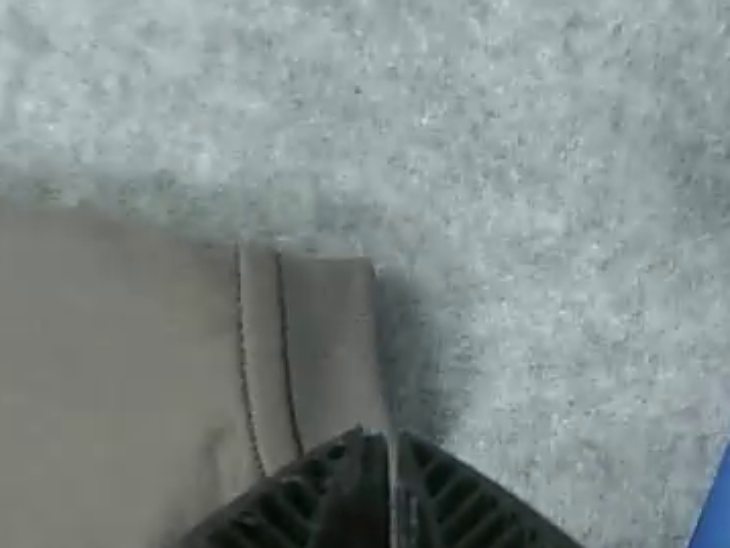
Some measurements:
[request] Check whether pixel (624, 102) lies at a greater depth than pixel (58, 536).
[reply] no
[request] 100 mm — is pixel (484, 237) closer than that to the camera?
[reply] no
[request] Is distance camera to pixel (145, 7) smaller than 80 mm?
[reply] no
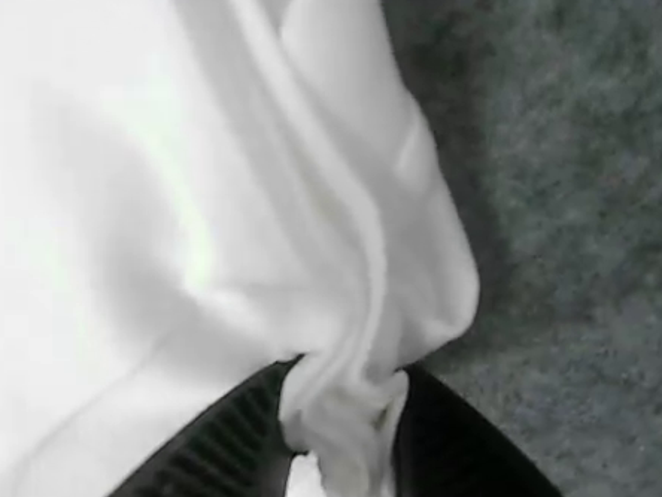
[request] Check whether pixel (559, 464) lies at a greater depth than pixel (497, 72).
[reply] yes
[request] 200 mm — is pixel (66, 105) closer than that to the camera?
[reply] yes
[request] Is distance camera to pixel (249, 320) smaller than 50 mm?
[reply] no
